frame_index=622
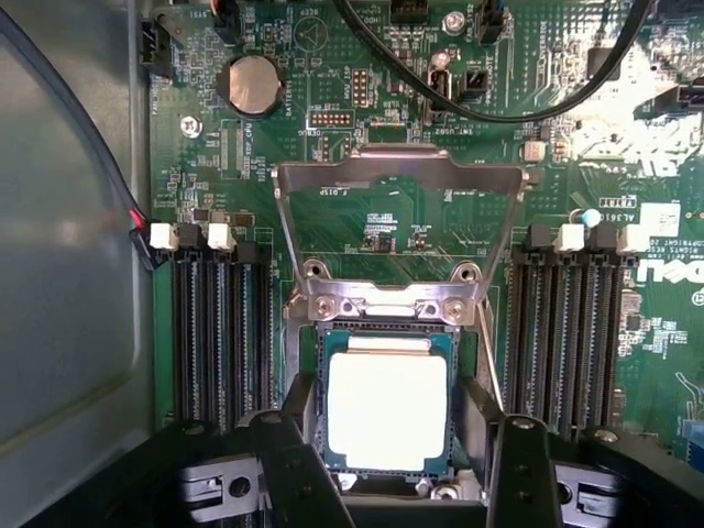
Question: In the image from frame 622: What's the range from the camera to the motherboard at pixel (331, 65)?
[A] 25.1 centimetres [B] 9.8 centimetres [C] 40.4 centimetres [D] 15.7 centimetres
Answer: [D]

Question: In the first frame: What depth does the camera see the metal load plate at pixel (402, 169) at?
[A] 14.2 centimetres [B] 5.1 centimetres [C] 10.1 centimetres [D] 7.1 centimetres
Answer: [C]

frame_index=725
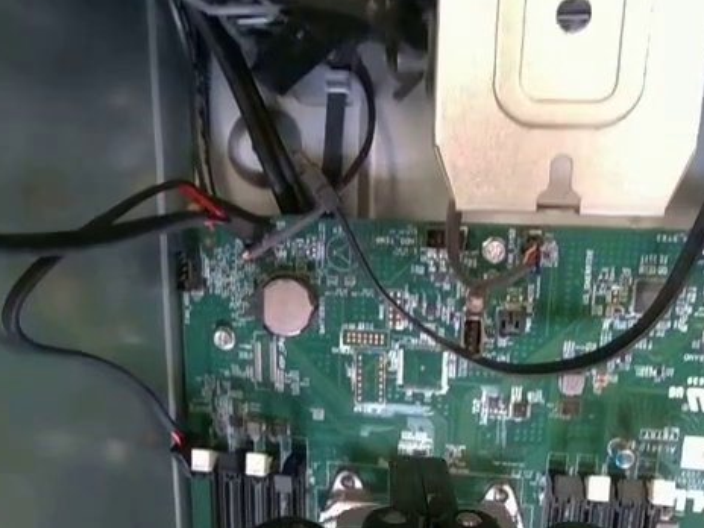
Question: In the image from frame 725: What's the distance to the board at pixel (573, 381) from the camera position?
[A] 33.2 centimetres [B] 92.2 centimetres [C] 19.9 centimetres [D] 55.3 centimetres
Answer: [C]

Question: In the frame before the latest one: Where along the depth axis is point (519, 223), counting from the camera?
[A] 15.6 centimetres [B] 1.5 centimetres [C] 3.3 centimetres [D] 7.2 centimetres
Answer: [A]

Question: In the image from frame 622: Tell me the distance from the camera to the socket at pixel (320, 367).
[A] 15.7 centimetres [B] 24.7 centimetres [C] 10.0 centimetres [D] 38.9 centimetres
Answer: [A]

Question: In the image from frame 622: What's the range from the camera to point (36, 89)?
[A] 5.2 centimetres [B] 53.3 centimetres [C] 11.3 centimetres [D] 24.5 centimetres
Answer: [C]

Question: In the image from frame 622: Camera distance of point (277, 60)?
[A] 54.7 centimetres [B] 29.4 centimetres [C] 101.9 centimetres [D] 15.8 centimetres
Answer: [D]

